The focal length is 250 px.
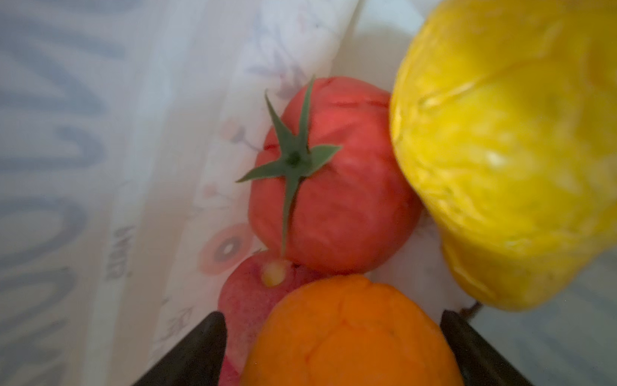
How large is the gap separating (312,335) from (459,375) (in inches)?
1.89

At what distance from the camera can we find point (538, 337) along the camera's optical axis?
0.400 ft

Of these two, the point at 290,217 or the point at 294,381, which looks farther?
the point at 290,217

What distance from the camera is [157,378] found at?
6.8 cm

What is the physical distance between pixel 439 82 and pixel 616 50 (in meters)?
0.033

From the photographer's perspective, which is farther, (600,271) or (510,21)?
(600,271)

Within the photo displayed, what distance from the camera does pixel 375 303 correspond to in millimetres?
81

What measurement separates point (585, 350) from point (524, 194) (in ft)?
0.420

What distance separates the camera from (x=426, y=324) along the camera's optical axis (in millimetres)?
79

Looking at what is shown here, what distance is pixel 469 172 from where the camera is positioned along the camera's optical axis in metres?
0.057

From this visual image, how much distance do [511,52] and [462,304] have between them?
0.131 m

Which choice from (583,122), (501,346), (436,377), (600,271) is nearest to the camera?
(583,122)

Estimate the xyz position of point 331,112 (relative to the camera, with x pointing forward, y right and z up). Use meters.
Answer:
(0.104, 0.010, 0.032)

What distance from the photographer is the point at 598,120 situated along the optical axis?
1.75 inches

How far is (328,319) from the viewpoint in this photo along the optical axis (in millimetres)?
79

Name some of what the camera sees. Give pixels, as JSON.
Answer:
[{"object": "pink apple", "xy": [240, 300]}, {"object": "bag", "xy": [155, 129]}, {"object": "tomato", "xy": [338, 183]}]

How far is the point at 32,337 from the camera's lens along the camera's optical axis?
0.101 meters

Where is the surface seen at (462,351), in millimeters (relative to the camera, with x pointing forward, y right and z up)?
(76, 48, -46)
